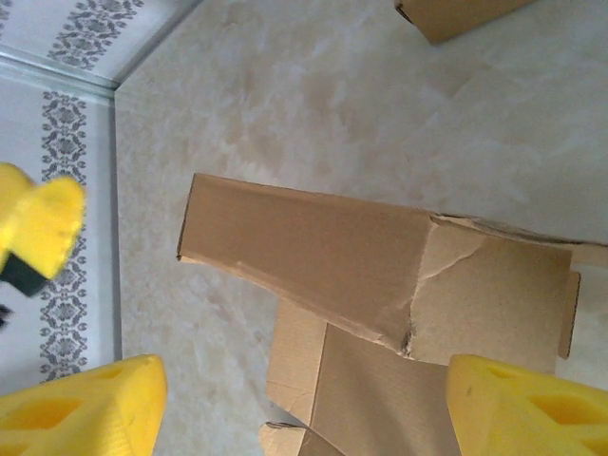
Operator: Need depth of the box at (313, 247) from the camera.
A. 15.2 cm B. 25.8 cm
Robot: A. 15.2 cm
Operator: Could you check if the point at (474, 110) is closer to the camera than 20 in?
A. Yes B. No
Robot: A. Yes
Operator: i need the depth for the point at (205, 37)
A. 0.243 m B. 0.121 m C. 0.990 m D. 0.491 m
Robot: D. 0.491 m
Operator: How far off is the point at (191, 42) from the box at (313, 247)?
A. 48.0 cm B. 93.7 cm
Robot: A. 48.0 cm
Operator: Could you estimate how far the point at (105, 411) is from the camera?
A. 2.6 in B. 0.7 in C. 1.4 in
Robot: A. 2.6 in
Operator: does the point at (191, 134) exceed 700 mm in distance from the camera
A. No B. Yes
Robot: A. No
